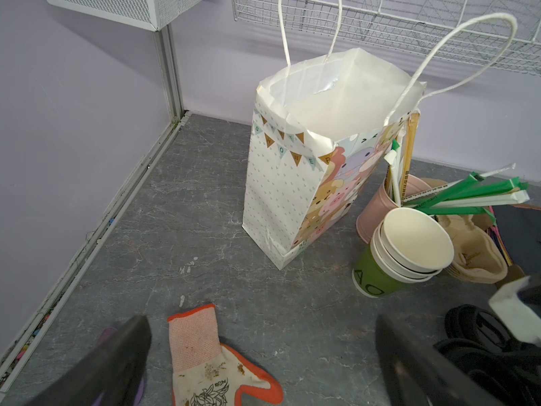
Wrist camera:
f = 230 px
Prompt: How much larger is the depth of the point at (x=315, y=122) than that of the gift bag near (x=282, y=182)? Tell me briefly.
Response: I'd say 12.0 centimetres.

Prompt: Depth of the point at (x=180, y=270) from the viewer? Tell me briefly.
Response: Approximately 38.5 centimetres.

Prompt: Depth to the point at (x=17, y=135), please. Tell me briefly.
Response: Depth: 28.5 centimetres.

Prompt: If you measured straight from the point at (x=315, y=122) to the gift bag near (x=282, y=182) with a ruler, what would you get? Tell me briefly.
Response: That's roughly 17.4 centimetres.

Prompt: Which lies at the greater depth: the point at (x=99, y=54) or the point at (x=26, y=344)? Tell me briefly.
Response: The point at (x=99, y=54) is farther.

Prompt: Tell me if the point at (x=515, y=156) is nearer to the camera than 120 centimetres. Yes or no?
Response: Yes

Prompt: For this image, determine the depth of the point at (x=92, y=265). Tell me briefly.
Response: About 36.6 centimetres.

